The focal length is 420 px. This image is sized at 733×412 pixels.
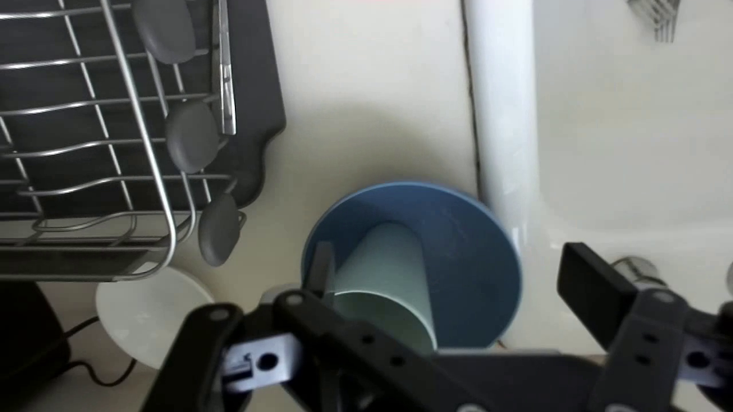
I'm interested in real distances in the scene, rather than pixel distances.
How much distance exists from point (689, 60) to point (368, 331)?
521mm

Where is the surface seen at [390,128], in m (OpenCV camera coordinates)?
(0.017, -0.065, 0.341)

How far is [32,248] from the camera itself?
34.1 cm

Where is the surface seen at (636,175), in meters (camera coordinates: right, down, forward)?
(0.310, -0.038, 0.488)

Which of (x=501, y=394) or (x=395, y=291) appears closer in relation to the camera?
(x=501, y=394)

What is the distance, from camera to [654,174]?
48.5 centimetres

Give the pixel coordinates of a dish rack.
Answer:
(126, 115)

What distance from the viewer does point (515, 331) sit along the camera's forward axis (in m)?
0.402

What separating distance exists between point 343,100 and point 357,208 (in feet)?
0.287

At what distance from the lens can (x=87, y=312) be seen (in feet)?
1.586

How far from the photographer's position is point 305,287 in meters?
0.125

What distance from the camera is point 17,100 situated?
33.8 cm

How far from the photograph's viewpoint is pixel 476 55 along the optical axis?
1.000ft

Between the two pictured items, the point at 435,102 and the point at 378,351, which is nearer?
the point at 378,351

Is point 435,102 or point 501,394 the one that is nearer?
point 501,394

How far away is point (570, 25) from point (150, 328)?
555mm

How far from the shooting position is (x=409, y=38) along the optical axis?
31.1cm

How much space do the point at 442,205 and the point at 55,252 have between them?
314 mm
